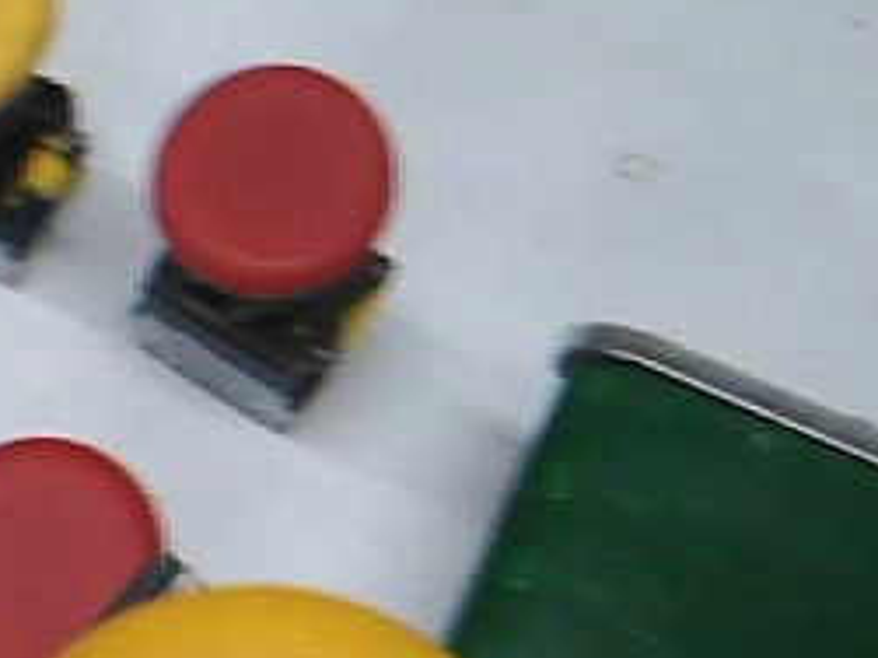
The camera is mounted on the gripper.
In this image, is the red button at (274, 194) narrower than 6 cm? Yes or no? Yes.
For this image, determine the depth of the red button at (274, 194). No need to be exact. About 26 cm.
